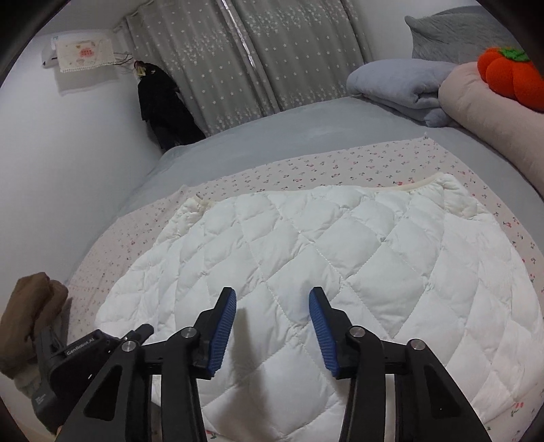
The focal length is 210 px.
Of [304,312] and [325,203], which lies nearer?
[304,312]

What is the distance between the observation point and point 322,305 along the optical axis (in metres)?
0.106

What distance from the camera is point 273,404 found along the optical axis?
0.330ft

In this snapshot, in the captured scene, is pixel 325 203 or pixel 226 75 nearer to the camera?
pixel 325 203

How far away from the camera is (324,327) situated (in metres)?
0.091

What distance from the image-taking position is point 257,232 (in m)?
0.198

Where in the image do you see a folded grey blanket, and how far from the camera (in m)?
[401,88], 0.450 m

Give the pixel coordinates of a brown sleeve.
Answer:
[31,313]

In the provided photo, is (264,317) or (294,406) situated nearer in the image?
(294,406)

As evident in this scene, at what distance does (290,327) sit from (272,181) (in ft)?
1.105

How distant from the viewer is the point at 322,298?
11.3 cm

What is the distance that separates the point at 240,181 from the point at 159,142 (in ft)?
5.964

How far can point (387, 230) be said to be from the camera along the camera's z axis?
0.161 meters

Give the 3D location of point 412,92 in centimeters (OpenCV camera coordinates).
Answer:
(43.1, -44.1, 41.6)

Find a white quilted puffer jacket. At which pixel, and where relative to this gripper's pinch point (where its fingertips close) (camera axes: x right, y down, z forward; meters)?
[323,272], offset (0.037, -0.009, 0.021)

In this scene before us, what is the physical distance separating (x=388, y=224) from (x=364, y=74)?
38.02 inches

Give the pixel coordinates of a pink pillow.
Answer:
(493, 122)

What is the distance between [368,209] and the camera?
18.5 centimetres

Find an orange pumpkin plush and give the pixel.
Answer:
(510, 78)

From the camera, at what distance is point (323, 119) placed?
687 millimetres

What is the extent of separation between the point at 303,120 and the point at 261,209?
68.5cm

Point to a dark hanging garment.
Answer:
(163,109)

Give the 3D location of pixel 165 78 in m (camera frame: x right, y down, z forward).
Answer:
(-1.042, -1.545, 1.411)
